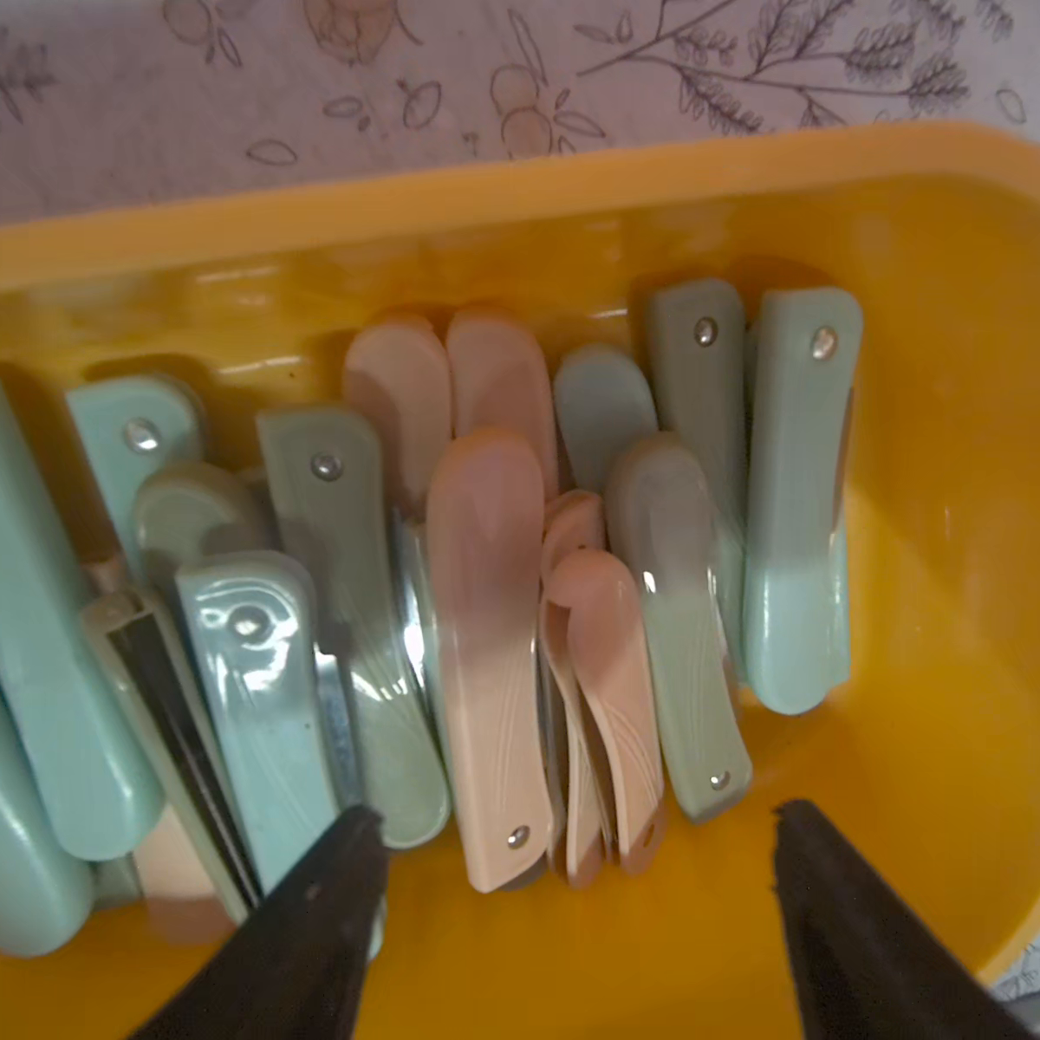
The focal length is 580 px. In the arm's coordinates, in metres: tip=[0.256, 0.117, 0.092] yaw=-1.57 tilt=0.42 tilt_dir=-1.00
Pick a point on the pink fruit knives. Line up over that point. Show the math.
Pink fruit knives: pixel (485, 631)
Spot straight below the gripper: (517, 716)
Error right in the image ≈ -0.007 m
Error up in the image ≈ 0.020 m
Image right, in the arm's axes = (cos(yaw), sin(yaw)) = (cos(-1.57), sin(-1.57)) = (0.001, -1.000)
Image up, in the arm's axes = (-sin(yaw), cos(yaw)) = (1.000, 0.001)
Move = error right · image right + error up · image up = -0.007 · (0.001, -1.000) + 0.020 · (1.000, 0.001) = (0.020, 0.007) m
Goal = tip + move = (0.256, 0.117) + (0.020, 0.007) = (0.276, 0.124) m
Length of the move = √(0.020² + 0.007²) = 0.021 m
Lined up to begin with (within 0.02 m)? 0.021 ≥ 0.02, so no
